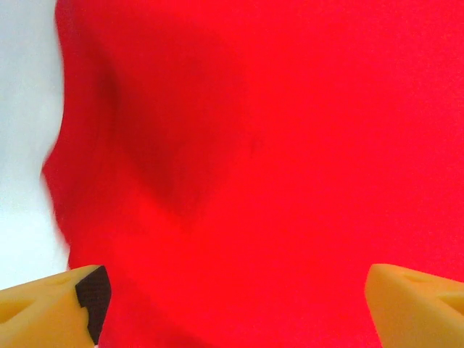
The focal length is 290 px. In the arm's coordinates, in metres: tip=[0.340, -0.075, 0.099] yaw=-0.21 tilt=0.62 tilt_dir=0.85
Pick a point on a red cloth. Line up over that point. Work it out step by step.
Red cloth: pixel (255, 150)
Going straight down, the gripper lands at: (192, 242)
Gap right in the image ≈ 0.040 m
Gap up in the image ≈ 0.057 m
Image right, in the arm's axes = (cos(yaw), sin(yaw)) = (cos(-0.21), sin(-0.21)) = (0.978, -0.208)
Image up, in the arm's axes = (-sin(yaw), cos(yaw)) = (0.208, 0.978)
Move = gap right × image right + gap up × image up = 0.040 × (0.978, -0.208) + 0.057 × (0.208, 0.978) = (0.051, 0.047) m
Target = tip + move = (0.340, -0.075) + (0.051, 0.047) = (0.391, -0.028) m
Length of the move = √(0.051² + 0.047²) = 0.069 m
Lined up before moving (within 0.02 m)? 0.069 ≥ 0.02, so no
